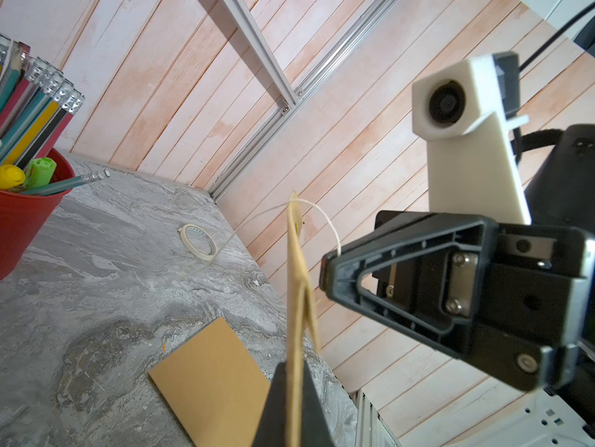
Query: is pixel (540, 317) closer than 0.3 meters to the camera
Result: Yes.
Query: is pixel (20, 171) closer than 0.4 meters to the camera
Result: Yes.
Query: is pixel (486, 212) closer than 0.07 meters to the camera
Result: No.
